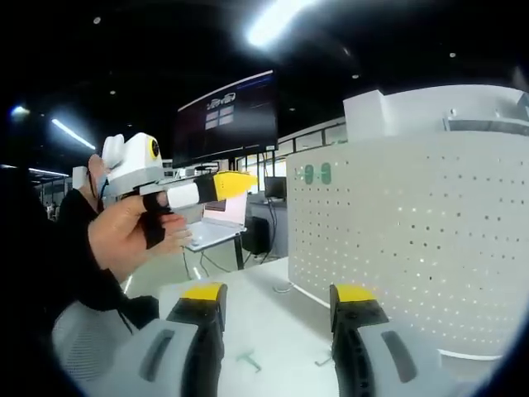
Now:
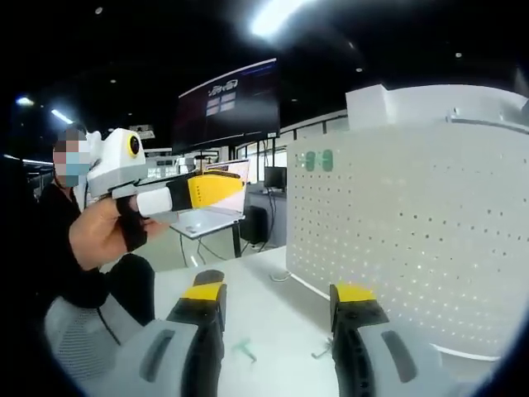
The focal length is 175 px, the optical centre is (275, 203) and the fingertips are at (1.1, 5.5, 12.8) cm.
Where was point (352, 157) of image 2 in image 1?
[351, 168]
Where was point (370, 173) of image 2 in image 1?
[368, 184]
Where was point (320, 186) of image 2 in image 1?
[319, 199]
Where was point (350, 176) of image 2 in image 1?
[348, 188]
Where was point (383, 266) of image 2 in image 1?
[383, 275]
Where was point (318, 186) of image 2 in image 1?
[317, 199]
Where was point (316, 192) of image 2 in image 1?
[316, 204]
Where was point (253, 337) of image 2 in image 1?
[257, 347]
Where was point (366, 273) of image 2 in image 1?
[366, 282]
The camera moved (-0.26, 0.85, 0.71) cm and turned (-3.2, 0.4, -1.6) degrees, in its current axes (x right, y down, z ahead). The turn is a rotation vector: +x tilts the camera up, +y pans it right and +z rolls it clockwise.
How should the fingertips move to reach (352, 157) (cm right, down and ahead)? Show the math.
In image 1: (351, 168)
Lens distortion: small
With the camera's turn undone = (351, 168) rotated by (3.2, -0.4, 1.6) degrees = (352, 160)
Shift in y = 160 - 157 = 3 px, too small to triangulate
Estimated depth ~ 28.8 cm
Right of the camera ~ 14.0 cm
Down from the camera ~ -8.3 cm
Offset = (right, down, depth) - fingertips = (14.0, -8.3, 28.8) - (1.1, 5.5, 12.8) = (12.9, -13.8, 16.0) cm
Between the fingers? no
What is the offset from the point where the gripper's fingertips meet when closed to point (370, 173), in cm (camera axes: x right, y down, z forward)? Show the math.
In image 1: (368, 184)
Lens distortion: too large to triangulate
Estimated depth ~ 26.2 cm
Right of the camera ~ 16.2 cm
Down from the camera ~ -5.1 cm
Offset = (right, down, depth) - fingertips = (16.2, -5.1, 26.2) - (1.1, 5.5, 12.8) = (15.1, -10.6, 13.4) cm
Between the fingers? no
